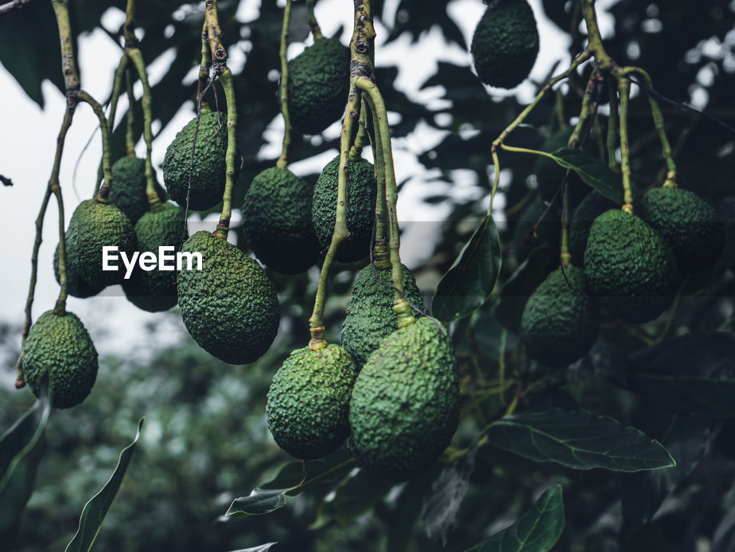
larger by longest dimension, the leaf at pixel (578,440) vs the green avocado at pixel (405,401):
The leaf
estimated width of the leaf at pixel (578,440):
5 centimetres
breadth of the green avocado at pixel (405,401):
6 centimetres
